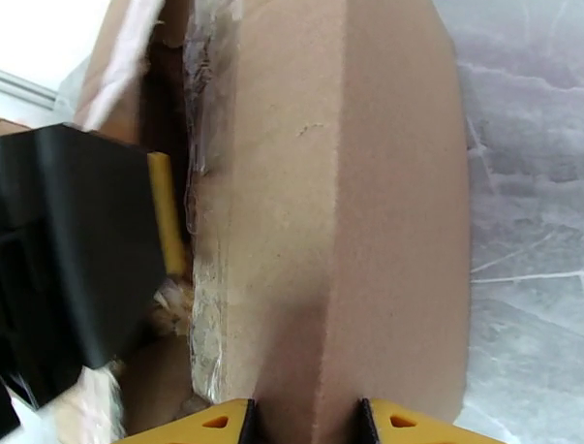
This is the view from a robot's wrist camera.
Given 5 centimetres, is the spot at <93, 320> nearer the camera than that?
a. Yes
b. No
b.
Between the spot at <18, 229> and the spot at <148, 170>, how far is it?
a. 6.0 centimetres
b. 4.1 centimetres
b.
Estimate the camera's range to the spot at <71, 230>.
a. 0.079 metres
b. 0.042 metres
a.
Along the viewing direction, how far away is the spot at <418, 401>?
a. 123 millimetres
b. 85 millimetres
a.
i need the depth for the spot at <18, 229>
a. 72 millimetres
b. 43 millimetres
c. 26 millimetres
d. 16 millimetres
a.
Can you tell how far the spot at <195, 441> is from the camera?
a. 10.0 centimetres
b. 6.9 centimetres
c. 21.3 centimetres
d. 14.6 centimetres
b.
